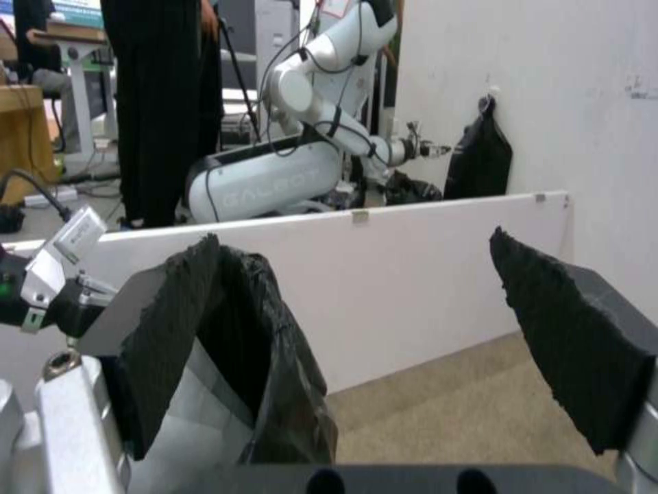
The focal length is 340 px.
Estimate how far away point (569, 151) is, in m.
1.210
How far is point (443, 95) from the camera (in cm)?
176.1
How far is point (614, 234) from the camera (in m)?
1.097
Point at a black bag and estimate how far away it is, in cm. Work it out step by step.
Position in the image: (480, 160)
Opposite edges: (457, 145), (512, 155)
Apparent size = √((512 - 457)² + (155 - 145)²) = 56 px
Real size ≈ 25.5 cm
Depth = focal length · real size / apparent size = 340 · 25.5 / 56 = 154.8 cm
